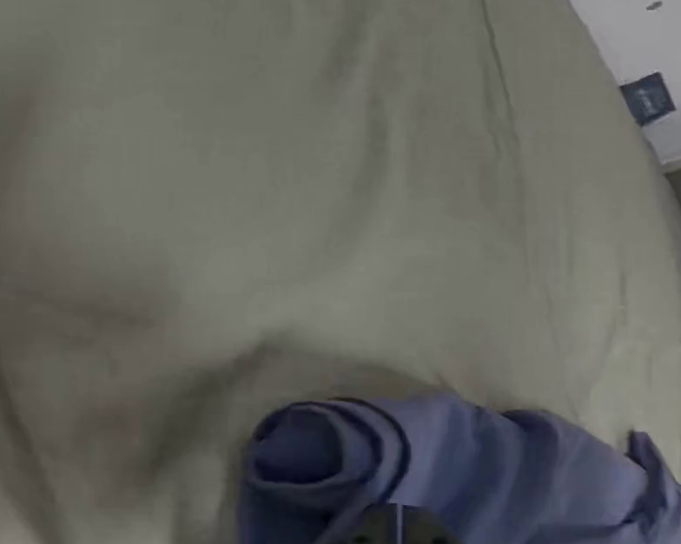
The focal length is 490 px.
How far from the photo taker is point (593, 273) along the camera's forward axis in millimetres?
454

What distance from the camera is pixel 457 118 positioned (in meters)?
0.316

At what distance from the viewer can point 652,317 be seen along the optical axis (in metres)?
0.621

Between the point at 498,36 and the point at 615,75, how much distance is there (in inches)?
39.80

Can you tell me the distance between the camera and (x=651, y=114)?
1236 millimetres

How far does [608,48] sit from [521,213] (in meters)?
1.073

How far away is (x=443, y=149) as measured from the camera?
29.1cm

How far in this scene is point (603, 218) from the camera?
20.71 inches

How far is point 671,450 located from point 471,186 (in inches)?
23.73

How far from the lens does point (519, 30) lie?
47.3cm

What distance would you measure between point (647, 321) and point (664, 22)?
2.941 feet

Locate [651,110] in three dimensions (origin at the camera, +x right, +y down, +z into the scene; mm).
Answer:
(906, -503, 1226)

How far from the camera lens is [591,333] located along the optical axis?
16.16 inches

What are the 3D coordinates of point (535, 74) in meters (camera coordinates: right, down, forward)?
(0.201, -0.215, 0.471)

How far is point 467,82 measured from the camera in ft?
1.127

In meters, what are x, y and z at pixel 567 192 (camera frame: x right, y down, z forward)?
(0.222, -0.082, 0.449)
